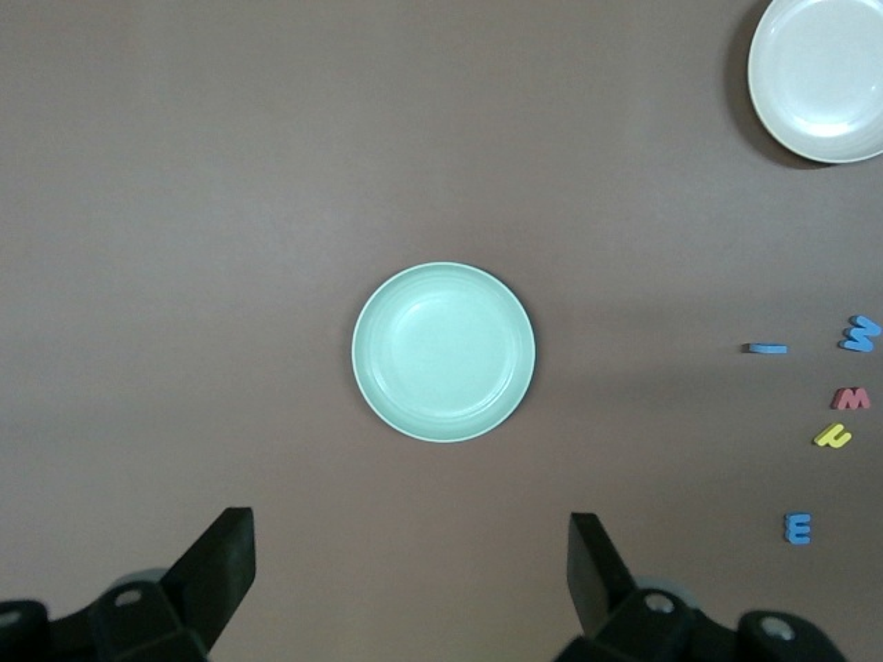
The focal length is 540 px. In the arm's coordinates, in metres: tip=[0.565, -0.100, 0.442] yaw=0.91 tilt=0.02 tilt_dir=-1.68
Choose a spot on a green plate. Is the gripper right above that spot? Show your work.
Green plate: at (443, 352)
Where the gripper would land: (444, 352)
Offset right in the image ≈ -0.001 m
Offset up in the image ≈ 0.001 m
Image right, in the arm's axes = (cos(yaw), sin(yaw)) = (cos(0.91), sin(0.91)) = (0.614, 0.790)
Image up, in the arm's axes = (-sin(yaw), cos(yaw)) = (-0.790, 0.614)
Move = offset right × image right + offset up × image up = -0.001 × (0.614, 0.790) + 0.001 × (-0.790, 0.614) = (-0.001, 0.000) m
Goal = tip + move = (0.565, -0.100) + (-0.001, 0.000) = (0.564, -0.100) m
Length of the move = √((-0.001)² + 0.000²) = 0.001 m
Lined up (within 0.02 m)? 0.001 < 0.02, so yes
